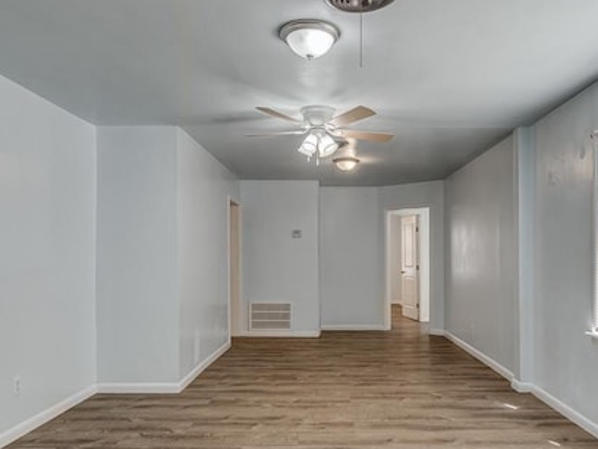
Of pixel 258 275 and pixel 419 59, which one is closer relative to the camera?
pixel 419 59

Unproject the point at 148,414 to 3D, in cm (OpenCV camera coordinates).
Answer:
(-119, 152, 394)

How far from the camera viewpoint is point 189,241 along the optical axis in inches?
199

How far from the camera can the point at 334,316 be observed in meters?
8.49

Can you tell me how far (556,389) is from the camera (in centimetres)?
391

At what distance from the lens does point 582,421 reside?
3.41m

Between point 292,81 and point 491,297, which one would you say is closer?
point 292,81

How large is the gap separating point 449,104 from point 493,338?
2840 millimetres

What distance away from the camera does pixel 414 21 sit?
2.59 m

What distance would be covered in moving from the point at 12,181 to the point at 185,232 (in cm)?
164

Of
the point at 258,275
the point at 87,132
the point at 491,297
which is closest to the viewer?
the point at 87,132

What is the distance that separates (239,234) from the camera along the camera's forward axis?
25.8ft

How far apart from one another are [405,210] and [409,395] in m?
4.43

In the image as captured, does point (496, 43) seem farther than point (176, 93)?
No

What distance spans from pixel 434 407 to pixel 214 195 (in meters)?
3.56

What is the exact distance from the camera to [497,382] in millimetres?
4764

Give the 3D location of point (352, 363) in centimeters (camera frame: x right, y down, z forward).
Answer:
(64, 164, 577)

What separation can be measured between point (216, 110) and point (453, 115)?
6.47ft

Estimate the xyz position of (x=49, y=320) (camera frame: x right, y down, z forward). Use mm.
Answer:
(-1921, 750, 3919)

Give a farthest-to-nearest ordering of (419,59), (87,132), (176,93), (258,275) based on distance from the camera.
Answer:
1. (258,275)
2. (87,132)
3. (176,93)
4. (419,59)

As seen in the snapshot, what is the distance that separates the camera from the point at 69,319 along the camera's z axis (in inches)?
166

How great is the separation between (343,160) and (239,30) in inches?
130

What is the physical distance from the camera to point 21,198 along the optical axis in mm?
3624
